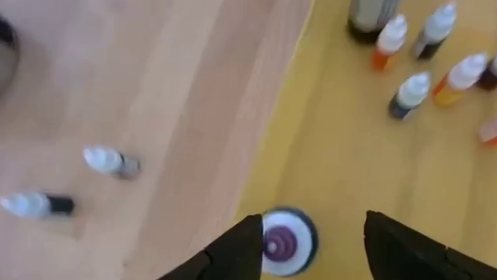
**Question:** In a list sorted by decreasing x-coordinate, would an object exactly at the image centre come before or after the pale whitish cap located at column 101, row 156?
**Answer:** before

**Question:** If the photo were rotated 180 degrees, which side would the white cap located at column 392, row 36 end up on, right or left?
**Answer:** left

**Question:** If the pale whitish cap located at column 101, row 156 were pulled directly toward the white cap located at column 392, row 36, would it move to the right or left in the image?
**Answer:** right

